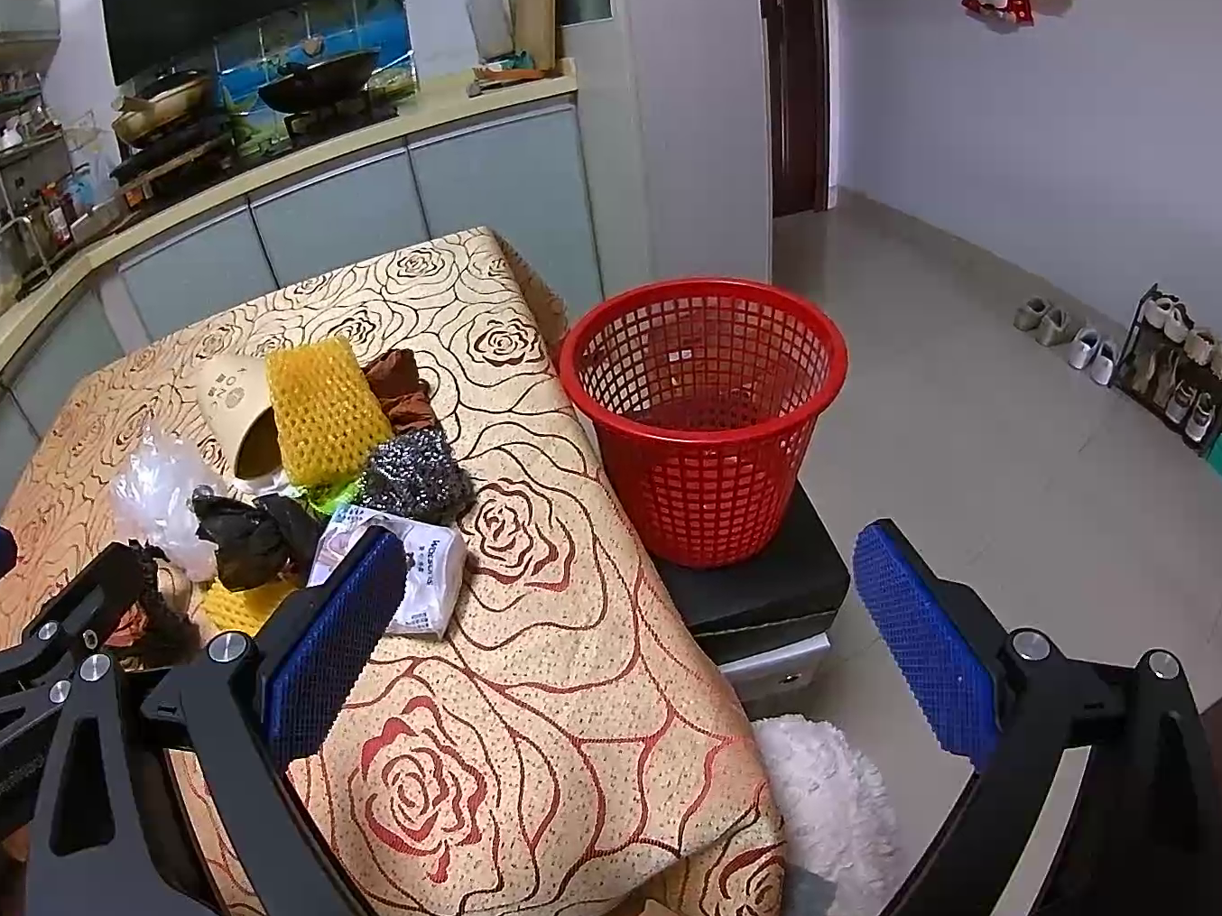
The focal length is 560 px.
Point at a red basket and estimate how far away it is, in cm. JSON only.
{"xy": [702, 381], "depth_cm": 52.4}
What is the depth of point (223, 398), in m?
0.27
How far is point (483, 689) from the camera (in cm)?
20.4
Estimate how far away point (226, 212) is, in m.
0.90
